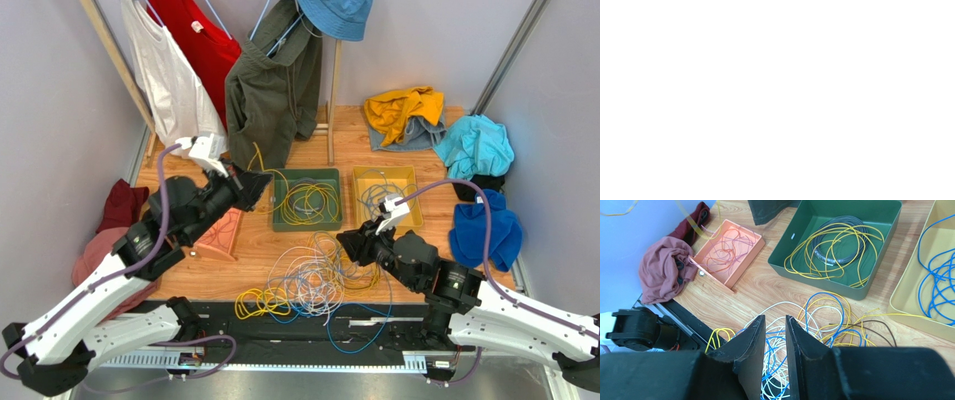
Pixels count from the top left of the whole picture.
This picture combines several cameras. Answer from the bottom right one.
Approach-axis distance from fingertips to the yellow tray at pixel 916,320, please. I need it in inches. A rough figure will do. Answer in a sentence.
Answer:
Looking down the gripper's axis, the fingertips are behind the yellow tray at pixel 916,320 by 2 in.
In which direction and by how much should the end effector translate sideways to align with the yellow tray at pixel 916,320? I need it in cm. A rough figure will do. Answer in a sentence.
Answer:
Taken left-right from the claw, the yellow tray at pixel 916,320 is located 20 cm right.
